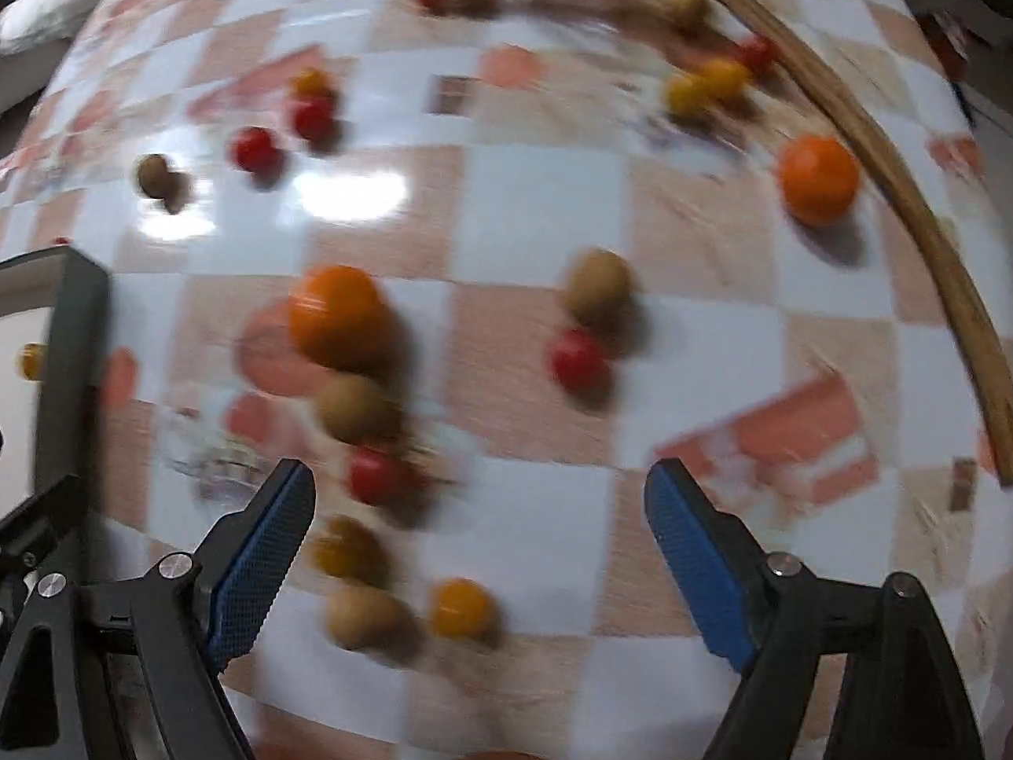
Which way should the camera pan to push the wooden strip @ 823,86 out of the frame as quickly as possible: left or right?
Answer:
left
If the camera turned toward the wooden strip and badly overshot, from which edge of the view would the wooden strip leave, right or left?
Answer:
left
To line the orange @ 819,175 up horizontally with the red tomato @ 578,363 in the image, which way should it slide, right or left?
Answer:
left
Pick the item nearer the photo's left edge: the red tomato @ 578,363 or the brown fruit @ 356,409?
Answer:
the brown fruit
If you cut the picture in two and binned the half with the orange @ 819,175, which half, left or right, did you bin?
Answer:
right
